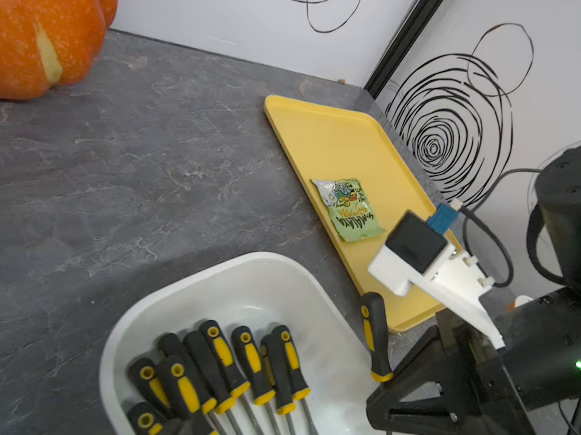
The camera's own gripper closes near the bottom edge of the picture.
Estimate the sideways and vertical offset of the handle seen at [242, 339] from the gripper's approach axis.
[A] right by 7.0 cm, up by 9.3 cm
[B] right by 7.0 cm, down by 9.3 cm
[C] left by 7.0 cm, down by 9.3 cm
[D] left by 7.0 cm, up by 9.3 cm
C

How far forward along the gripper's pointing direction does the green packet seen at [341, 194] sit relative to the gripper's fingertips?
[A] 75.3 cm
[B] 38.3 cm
B

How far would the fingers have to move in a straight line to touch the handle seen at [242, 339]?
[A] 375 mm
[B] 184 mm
B

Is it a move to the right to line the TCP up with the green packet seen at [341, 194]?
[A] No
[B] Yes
B

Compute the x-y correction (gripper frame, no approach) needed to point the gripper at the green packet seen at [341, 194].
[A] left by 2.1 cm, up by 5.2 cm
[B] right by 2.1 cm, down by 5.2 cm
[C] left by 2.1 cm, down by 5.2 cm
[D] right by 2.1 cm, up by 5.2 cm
B

